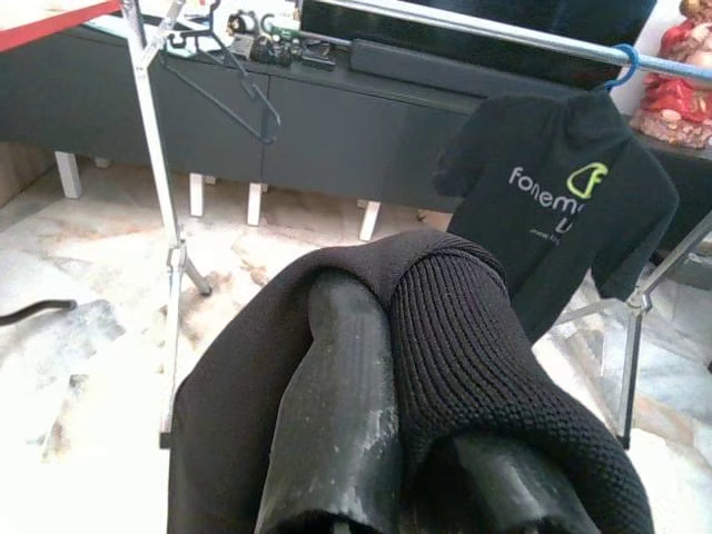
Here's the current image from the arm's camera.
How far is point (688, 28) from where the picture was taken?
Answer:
51.9 inches
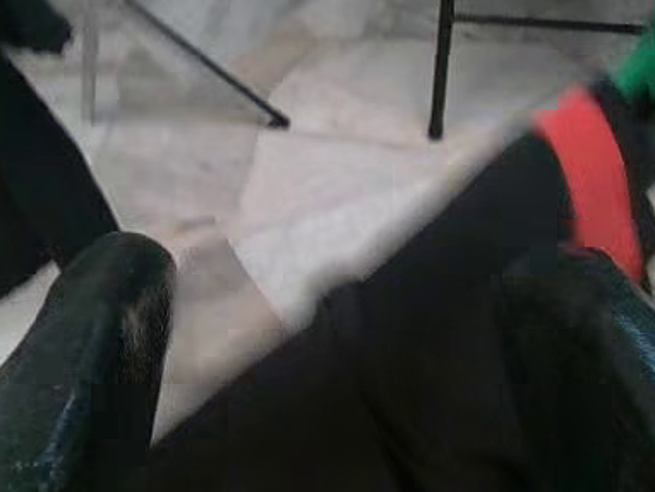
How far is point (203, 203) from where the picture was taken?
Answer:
43.1 inches
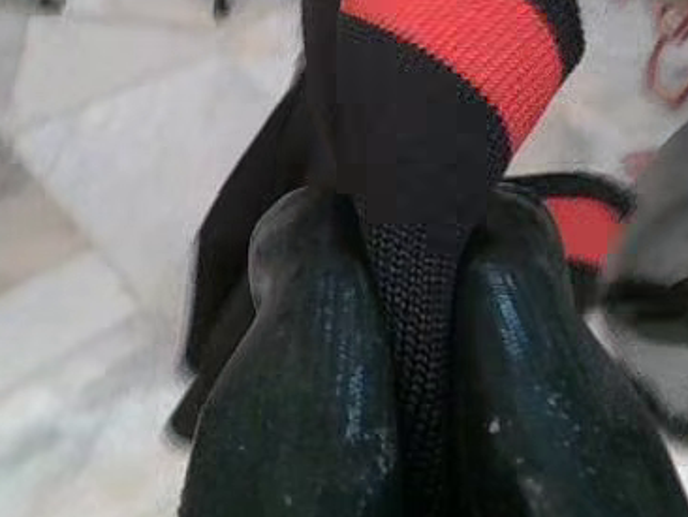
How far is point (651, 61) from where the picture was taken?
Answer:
40.6 inches
